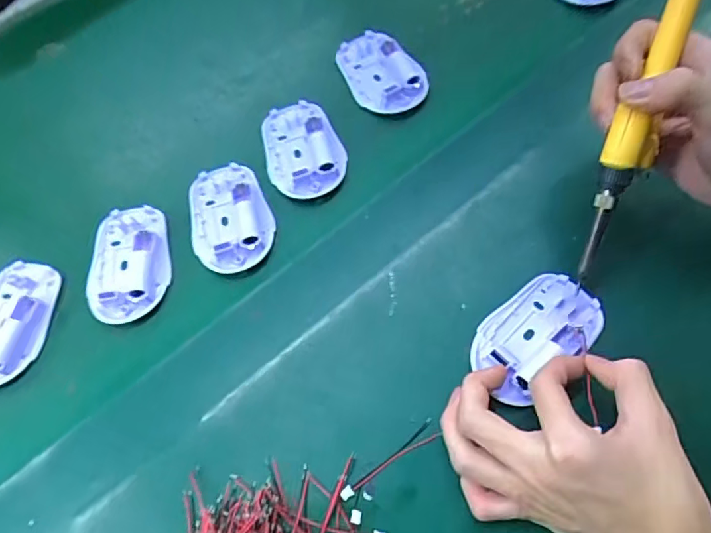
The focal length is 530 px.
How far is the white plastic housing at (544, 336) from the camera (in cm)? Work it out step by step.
Edges: (492, 396), (594, 296)
True size: about 9.3 cm
Apparent size = sqrt((594 - 492)^2 + (396 - 296)^2) = 143 px
Depth = focal length * true size / apparent size = 530 * 9.3 / 143 = 34.5 cm
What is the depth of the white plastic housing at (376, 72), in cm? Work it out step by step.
Edges: (365, 30), (406, 112)
True size: about 7.7 cm
Apparent size = sqrt((406 - 365)^2 + (112 - 30)^2) = 92 px
Depth = focal length * true size / apparent size = 530 * 7.7 / 92 = 44.4 cm
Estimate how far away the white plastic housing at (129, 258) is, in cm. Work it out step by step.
Edges: (129, 208), (128, 323)
True size: about 8.7 cm
Apparent size = sqrt((129 - 128)^2 + (323 - 208)^2) = 115 px
Depth = focal length * true size / apparent size = 530 * 8.7 / 115 = 40.1 cm
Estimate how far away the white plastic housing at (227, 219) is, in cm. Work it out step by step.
Edges: (232, 162), (232, 274)
True size: about 8.7 cm
Apparent size = 274 - 162 = 112 px
Depth = focal length * true size / apparent size = 530 * 8.7 / 112 = 41.2 cm
